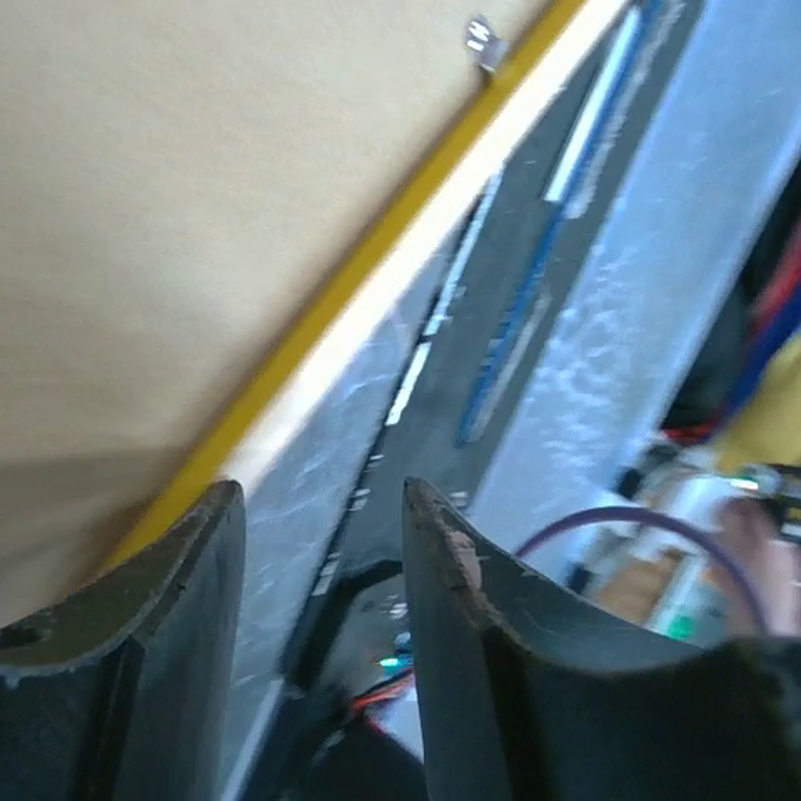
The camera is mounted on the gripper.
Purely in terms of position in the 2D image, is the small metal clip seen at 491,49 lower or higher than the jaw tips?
Higher.
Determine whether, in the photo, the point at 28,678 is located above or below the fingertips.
Below.
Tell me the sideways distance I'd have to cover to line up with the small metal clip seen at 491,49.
46 mm to the right.
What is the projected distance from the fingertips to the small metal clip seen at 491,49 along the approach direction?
Roughly 113 mm.
